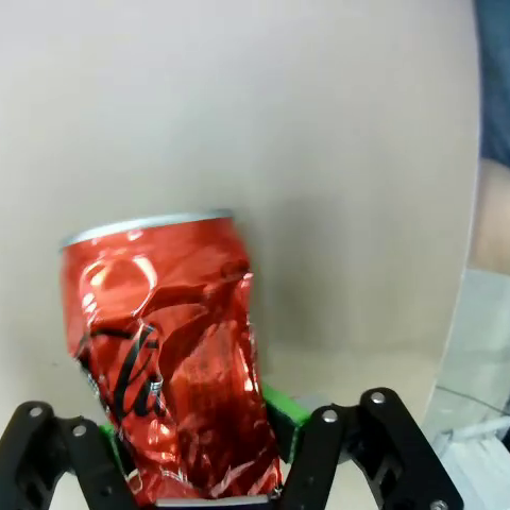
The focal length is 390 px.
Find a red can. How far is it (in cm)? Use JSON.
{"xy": [157, 287], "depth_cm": 9.9}
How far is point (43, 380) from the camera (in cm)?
16.5
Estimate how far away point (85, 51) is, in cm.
12.7
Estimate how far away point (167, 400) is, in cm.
9.8
